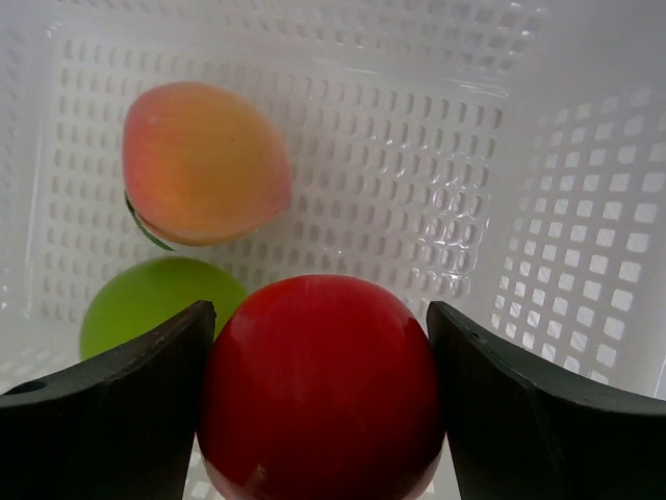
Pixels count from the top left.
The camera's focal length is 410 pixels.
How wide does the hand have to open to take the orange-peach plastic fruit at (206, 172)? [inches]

2.7 in

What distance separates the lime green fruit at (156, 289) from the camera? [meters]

0.176 m

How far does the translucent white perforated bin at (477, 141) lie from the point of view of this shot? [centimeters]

21.9 cm

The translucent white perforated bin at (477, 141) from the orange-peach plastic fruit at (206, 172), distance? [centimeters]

14.3 cm

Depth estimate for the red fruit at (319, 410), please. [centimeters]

8.9 cm

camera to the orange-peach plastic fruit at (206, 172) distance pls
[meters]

0.161 m

